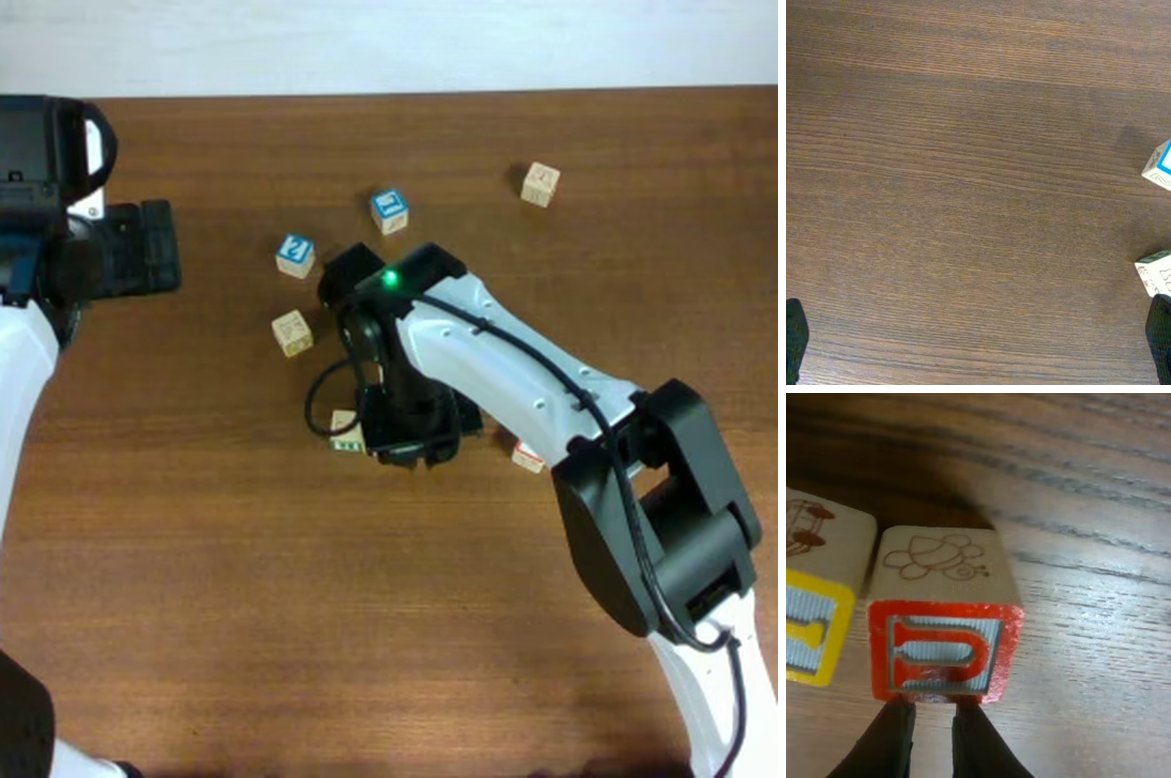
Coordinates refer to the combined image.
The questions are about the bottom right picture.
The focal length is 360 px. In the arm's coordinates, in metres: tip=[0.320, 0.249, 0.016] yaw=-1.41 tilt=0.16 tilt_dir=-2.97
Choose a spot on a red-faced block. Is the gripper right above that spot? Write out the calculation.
Red-faced block: pixel (945, 651)
Spot straight below the gripper: (930, 644)
Offset right in the picture ≈ 0.003 m
Offset up in the picture ≈ 0.027 m
Picture right, in the arm's axes = (cos(yaw), sin(yaw)) = (cos(-1.41), sin(-1.41)) = (0.160, -0.987)
Picture up, in the arm's axes = (-sin(yaw), cos(yaw)) = (0.987, 0.160)
Move = offset right * picture right + offset up * picture up = 0.003 * (0.160, -0.987) + 0.027 * (0.987, 0.160) = (0.027, 0.001) m
New position = tip + move = (0.320, 0.249) + (0.027, 0.001) = (0.347, 0.250) m
Length of the move = sqrt(0.027^2 + 0.001^2) = 0.027 m
Lined up (within 0.02 m)? 0.027 >= 0.02, so no
